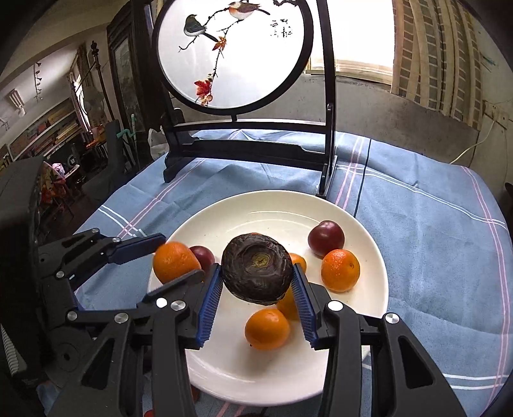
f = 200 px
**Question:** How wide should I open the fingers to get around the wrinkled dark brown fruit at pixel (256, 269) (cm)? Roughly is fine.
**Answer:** 4

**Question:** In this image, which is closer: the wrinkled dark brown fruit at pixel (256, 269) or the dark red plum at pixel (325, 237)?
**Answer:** wrinkled dark brown fruit

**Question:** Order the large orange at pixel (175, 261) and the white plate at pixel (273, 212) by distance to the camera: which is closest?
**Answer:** large orange

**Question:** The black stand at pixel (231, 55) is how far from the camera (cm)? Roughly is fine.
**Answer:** 23

